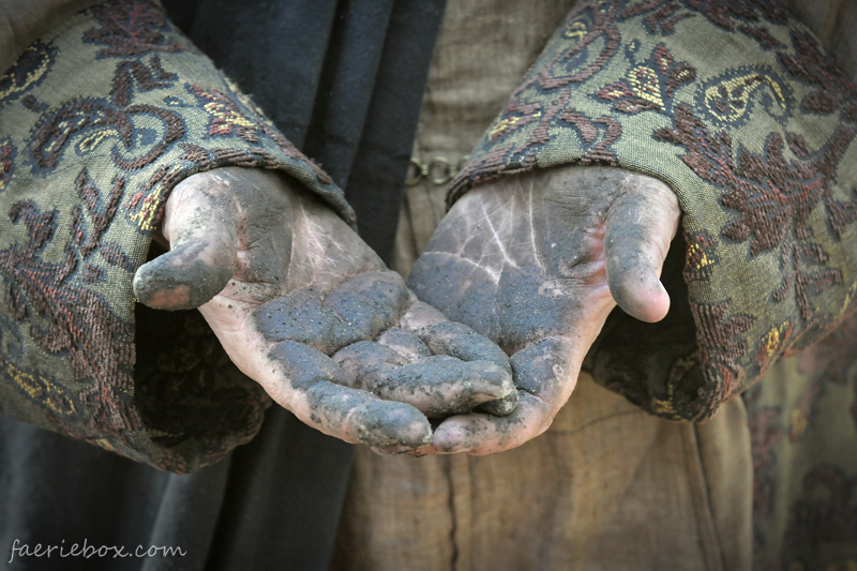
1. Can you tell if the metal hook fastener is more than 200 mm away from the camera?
yes
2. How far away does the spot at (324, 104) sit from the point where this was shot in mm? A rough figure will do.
approximately 491 mm
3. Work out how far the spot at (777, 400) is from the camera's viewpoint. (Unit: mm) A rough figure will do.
approximately 577 mm
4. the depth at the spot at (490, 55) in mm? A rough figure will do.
approximately 514 mm
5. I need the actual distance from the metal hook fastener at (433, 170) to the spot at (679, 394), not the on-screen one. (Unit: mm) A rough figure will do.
approximately 169 mm
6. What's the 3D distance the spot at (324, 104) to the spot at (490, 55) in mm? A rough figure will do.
approximately 88 mm
